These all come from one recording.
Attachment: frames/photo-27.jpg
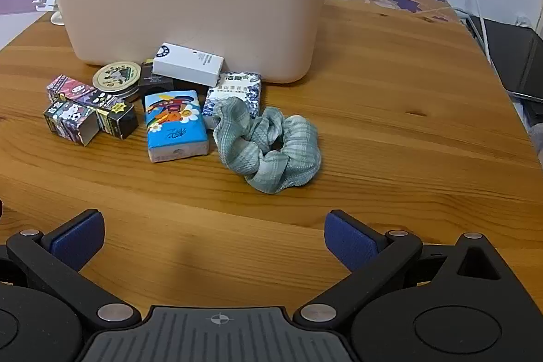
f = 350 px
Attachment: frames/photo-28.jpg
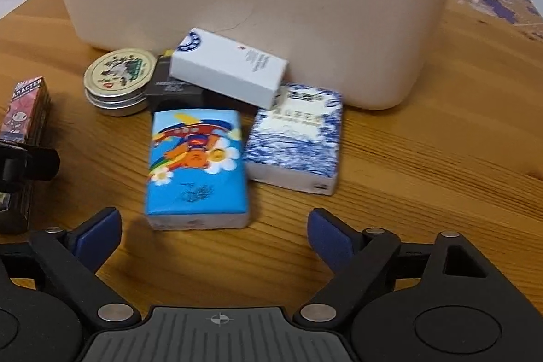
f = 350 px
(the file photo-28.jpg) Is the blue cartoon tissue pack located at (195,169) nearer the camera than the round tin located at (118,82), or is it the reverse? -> the blue cartoon tissue pack
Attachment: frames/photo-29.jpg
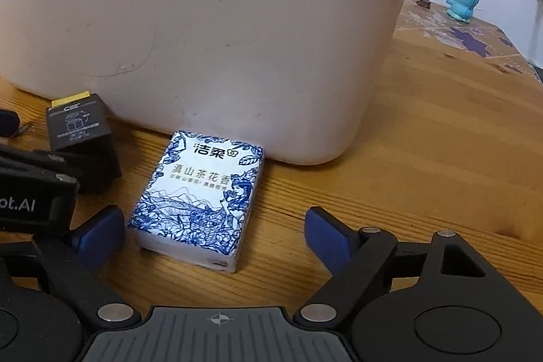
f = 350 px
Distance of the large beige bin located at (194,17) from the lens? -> ~134 millimeters
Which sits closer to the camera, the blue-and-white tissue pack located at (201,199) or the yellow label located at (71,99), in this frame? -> the blue-and-white tissue pack
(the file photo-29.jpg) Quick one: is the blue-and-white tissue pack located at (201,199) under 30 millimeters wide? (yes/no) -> no
